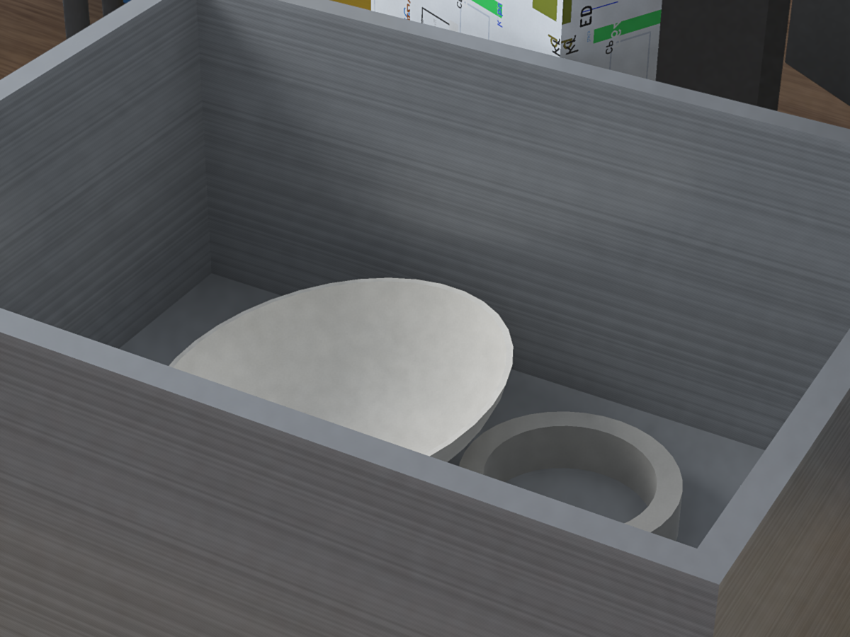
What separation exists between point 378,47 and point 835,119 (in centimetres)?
188.5

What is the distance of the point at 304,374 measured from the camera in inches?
38.20

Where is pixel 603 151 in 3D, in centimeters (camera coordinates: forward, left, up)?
(90.7, -8.0, 7.5)

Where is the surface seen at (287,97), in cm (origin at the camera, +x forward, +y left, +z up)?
(98.3, 6.7, 10.7)

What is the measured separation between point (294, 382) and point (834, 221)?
26.8 centimetres

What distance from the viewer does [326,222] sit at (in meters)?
1.010

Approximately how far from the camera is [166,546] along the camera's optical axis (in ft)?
2.400

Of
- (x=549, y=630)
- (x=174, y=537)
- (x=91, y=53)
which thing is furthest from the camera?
(x=91, y=53)

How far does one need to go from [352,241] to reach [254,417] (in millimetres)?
338

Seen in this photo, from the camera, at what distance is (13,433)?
744 mm

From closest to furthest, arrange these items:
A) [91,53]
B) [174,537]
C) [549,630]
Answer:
[549,630] < [174,537] < [91,53]

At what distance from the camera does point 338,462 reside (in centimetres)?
66.6

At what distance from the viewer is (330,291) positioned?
979mm

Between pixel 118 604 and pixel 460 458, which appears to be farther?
pixel 460 458

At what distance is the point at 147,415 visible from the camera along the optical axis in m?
0.702

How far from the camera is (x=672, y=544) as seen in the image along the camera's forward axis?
0.625 meters

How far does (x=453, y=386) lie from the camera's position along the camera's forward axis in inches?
36.83

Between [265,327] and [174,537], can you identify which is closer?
[174,537]

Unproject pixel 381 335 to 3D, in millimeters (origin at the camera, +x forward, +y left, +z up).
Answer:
(972, 21, -8)

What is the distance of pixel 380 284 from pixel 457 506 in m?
0.335

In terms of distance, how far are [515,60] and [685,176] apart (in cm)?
9.2

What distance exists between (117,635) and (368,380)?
0.230 metres
